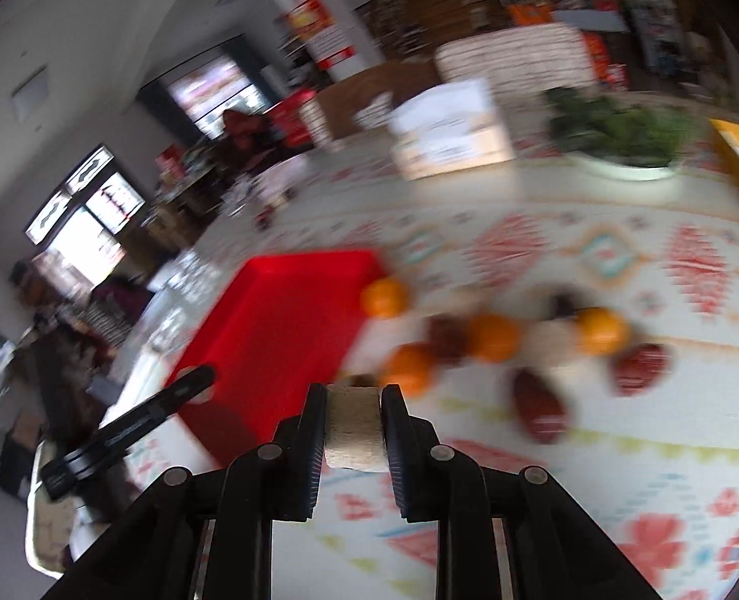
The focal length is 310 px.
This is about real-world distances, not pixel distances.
A straight line from point 391,189 to point 568,455 would be 38.9 cm long.
For point 347,495 versus point 208,82, the deeper object is point 208,82.
The estimated depth of point 254,411 from the camera is 27.1 cm.
